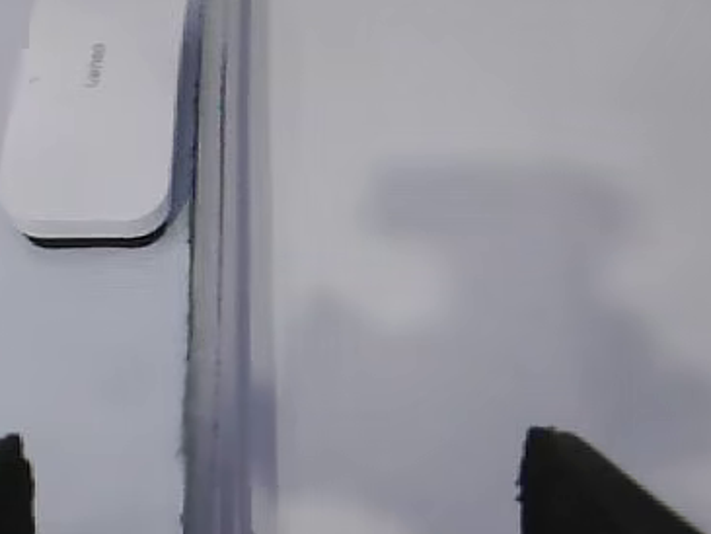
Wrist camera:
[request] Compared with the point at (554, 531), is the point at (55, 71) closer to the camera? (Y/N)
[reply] N.
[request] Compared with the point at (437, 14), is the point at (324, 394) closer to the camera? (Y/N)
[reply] Y.
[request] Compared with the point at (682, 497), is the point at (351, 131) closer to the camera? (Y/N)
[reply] N.
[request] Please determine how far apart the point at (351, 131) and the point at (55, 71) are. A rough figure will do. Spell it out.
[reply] Twelve centimetres.
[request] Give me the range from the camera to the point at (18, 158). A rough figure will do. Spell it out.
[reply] Thirty-four centimetres.
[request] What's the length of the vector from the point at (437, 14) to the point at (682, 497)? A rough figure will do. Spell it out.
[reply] Twenty-four centimetres.
